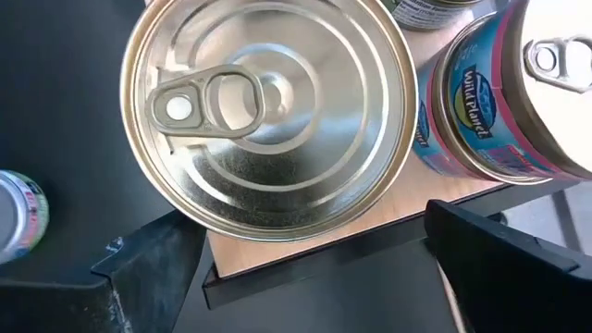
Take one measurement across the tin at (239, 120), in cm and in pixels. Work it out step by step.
Physical size: about 8.3 cm
Edges: (123, 120), (415, 120)
Apparent size = 415 - 123 = 292 px
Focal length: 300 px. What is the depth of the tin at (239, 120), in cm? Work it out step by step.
Depth = focal length * physical size / apparent size = 300 * 8.3 / 292 = 8.5 cm
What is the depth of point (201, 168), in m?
0.09
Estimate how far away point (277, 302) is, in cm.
30.8
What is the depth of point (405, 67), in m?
0.09
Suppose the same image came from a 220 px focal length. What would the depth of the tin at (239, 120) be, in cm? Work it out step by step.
Depth = focal length * physical size / apparent size = 220 * 8.3 / 292 = 6.3 cm
